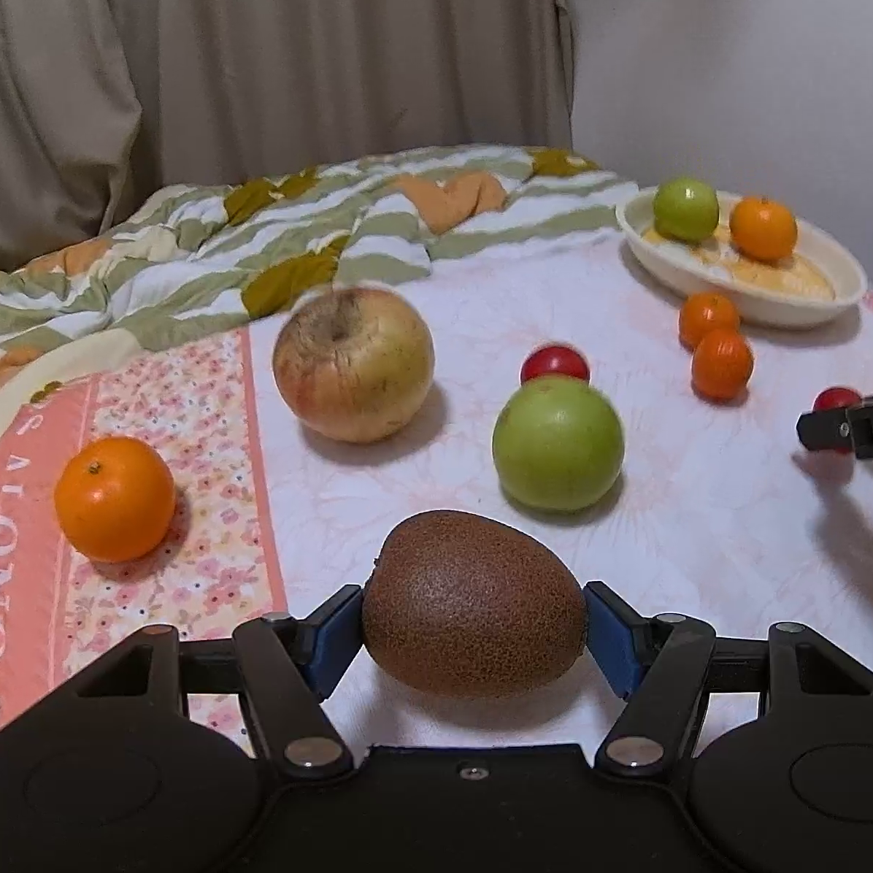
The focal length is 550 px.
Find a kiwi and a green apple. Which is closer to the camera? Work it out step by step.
Kiwi: at (468, 609), depth ≈ 13.0 cm
Green apple: at (558, 441), depth ≈ 19.7 cm
Depths: 13.0 < 19.7
Closer to the camera: kiwi
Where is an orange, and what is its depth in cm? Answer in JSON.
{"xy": [116, 491], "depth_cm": 18.6}
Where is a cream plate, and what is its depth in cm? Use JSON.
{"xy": [671, 260], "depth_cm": 30.5}
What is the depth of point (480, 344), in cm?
30.1
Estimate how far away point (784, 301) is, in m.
0.28
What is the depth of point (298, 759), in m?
0.06
